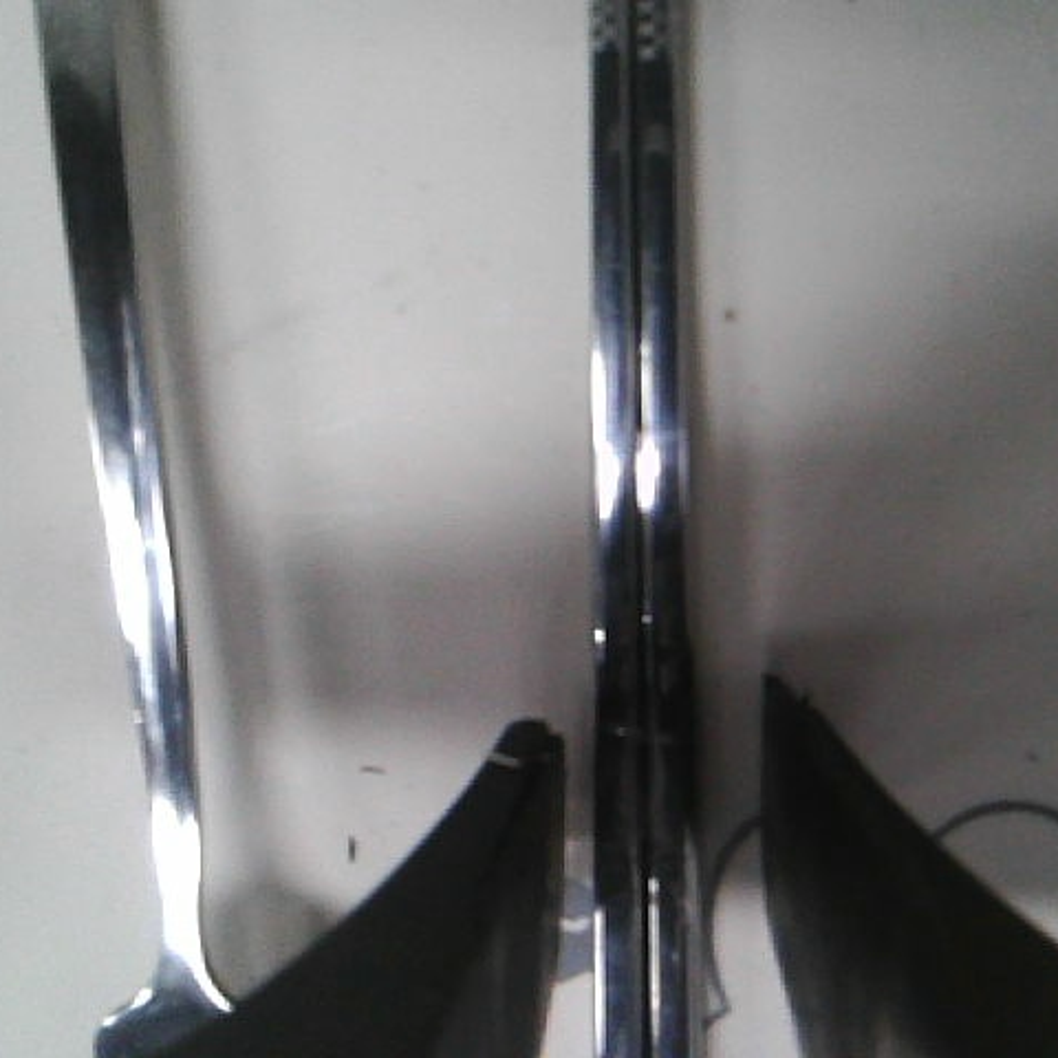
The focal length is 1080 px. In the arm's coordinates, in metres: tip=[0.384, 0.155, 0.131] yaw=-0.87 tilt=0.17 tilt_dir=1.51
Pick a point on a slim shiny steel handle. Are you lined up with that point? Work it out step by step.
Slim shiny steel handle: pixel (78, 65)
Where the gripper would land: (684, 761)
Error right in the picture ≈ -0.057 m
Error up in the picture ≈ 0.077 m
Picture right, in the arm's axes = (cos(yaw), sin(yaw)) = (cos(-0.87), sin(-0.87)) = (0.645, -0.764)
Picture up, in the arm's axes = (-sin(yaw), cos(yaw)) = (0.764, 0.645)
Move = error right × picture right + error up × picture up = -0.057 × (0.645, -0.764) + 0.077 × (0.764, 0.645) = (0.022, 0.093) m
New position = tip + move = (0.384, 0.155) + (0.022, 0.093) = (0.406, 0.248) m
Length of the move = √(0.022² + 0.093²) = 0.096 m
Lined up (within 0.02 m)? 0.096 ≥ 0.02, so no
